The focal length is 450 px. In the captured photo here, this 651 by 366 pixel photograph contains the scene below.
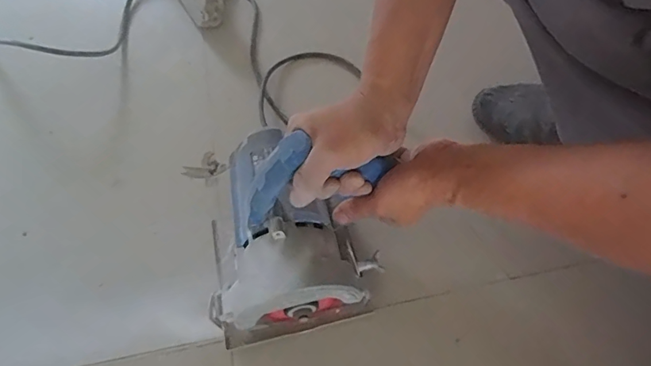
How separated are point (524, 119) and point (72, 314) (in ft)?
1.843

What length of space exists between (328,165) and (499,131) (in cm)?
27.5

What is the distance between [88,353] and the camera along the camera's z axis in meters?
0.481

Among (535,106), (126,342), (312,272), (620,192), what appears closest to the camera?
(620,192)

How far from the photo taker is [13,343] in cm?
48.7

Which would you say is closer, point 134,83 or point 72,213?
point 72,213

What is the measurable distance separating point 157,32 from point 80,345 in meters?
0.459

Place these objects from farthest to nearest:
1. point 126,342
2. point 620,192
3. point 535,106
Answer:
1. point 535,106
2. point 126,342
3. point 620,192

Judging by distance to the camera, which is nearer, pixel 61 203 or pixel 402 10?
pixel 402 10

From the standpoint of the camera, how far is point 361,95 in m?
0.377

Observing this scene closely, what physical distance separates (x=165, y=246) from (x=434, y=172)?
323 mm

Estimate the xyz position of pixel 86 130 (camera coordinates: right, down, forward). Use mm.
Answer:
(-332, -73, 628)

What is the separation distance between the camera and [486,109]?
559 millimetres

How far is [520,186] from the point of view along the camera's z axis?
1.076ft

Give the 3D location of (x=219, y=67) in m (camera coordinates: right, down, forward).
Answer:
(-0.155, -0.170, 0.665)

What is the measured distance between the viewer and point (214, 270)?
0.505 m

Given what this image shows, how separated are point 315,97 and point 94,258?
0.343m

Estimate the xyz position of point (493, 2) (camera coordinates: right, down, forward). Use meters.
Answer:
(0.203, -0.218, 0.546)

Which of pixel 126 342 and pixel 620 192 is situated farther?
pixel 126 342

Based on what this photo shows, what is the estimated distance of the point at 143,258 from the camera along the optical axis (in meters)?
0.527

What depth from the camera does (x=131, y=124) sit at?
634mm

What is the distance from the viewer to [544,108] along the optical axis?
20.89 inches

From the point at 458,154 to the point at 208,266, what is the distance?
29.7 centimetres
